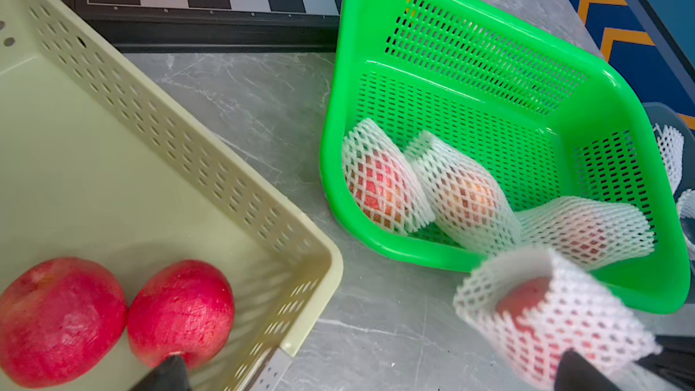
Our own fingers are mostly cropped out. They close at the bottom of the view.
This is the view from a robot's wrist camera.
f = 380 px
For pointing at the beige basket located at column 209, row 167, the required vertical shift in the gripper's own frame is down.
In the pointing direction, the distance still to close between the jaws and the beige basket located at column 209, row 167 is 171 mm.
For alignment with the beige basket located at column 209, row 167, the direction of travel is left.
